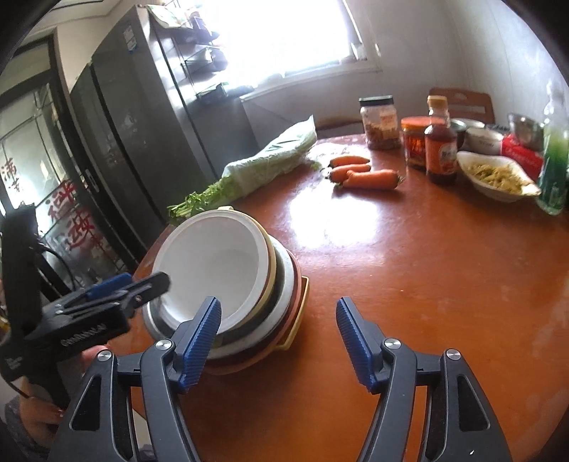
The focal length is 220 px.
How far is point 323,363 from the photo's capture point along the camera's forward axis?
0.164 m

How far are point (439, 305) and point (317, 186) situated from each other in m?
0.319

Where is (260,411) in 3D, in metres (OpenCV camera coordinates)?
(-0.017, 0.140, 0.143)

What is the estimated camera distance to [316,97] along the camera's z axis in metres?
1.127

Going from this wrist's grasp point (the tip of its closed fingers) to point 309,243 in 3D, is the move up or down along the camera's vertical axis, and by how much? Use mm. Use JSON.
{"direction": "up", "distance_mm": 36}

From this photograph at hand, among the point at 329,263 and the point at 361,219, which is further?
the point at 361,219

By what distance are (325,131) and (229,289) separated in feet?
4.280

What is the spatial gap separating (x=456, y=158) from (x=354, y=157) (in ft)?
0.719

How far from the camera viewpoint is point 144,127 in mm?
801

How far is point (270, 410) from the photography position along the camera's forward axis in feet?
0.465

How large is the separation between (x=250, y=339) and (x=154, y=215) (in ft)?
4.441

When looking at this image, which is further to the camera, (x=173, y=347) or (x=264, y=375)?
(x=264, y=375)

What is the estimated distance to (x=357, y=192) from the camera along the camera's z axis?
1.173 feet

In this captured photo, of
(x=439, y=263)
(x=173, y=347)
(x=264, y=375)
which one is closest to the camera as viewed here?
(x=173, y=347)

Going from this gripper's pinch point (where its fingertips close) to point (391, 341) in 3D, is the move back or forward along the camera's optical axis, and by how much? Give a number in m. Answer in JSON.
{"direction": "back", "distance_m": 0.055}

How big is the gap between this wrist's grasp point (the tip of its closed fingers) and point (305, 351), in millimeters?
80

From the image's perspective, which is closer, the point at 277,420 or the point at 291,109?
the point at 277,420

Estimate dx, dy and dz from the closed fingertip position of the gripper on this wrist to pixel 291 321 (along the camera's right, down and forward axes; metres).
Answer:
(0.007, 0.024, 0.032)

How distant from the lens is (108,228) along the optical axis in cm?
127.9

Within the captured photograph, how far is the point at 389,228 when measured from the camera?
0.264 meters

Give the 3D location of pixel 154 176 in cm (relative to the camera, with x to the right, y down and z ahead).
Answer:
(-67.7, -35.6, 99.8)

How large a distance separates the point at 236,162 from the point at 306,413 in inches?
16.99

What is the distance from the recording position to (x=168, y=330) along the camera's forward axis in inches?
5.80

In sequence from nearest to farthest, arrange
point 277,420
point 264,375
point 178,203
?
point 277,420
point 264,375
point 178,203

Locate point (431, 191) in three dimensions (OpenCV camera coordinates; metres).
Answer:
(0.249, -0.086, 0.295)

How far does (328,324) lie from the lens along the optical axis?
0.192 metres

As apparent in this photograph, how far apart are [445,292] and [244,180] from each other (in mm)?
400
